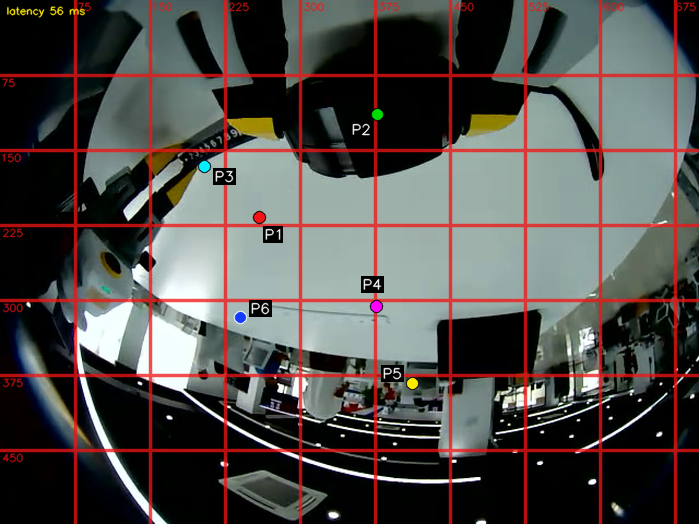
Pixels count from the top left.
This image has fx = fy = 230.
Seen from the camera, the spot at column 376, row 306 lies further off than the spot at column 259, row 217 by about 15.8 cm.
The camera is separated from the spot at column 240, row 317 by 73.3 cm.
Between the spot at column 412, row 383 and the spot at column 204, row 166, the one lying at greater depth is the spot at column 412, row 383.
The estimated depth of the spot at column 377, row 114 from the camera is 6.6 cm.
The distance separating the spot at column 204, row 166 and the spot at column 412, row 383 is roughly 305.4 cm.
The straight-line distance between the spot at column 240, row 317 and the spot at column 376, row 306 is 58.0 cm.
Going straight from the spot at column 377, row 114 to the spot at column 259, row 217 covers 22.8 cm.
